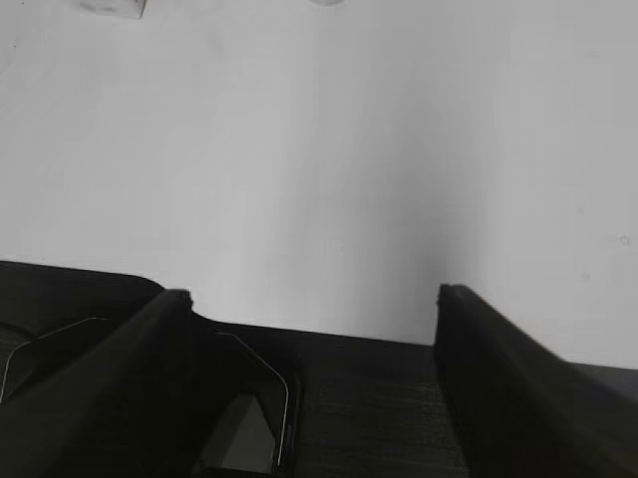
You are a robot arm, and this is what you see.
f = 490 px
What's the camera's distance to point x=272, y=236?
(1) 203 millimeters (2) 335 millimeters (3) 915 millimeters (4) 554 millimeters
2
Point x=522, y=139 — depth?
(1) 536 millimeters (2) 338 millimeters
2
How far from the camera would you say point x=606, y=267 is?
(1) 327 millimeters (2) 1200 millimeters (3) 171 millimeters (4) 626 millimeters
1
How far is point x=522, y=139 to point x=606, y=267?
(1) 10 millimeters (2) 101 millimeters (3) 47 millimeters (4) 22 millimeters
2
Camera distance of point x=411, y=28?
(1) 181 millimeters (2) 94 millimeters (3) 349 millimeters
3
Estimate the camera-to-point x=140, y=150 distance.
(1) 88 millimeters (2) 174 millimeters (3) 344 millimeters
3
